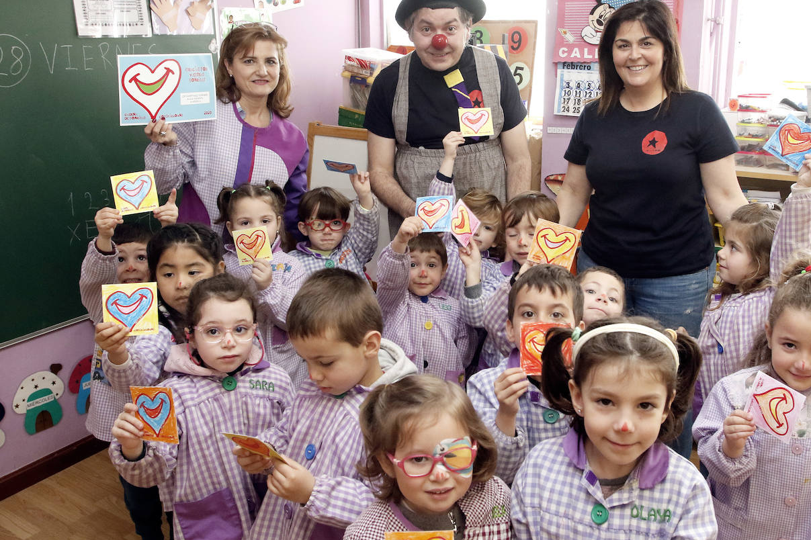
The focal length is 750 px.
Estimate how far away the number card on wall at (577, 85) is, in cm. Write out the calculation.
Edge pixels: (576, 62), (576, 116)
Physical size ≈ 29.2 cm
Apparent size = 116 - 62 = 54 px
Distance = focal length · physical size / apparent size = 750 · 29.2 / 54 = 405.6 cm
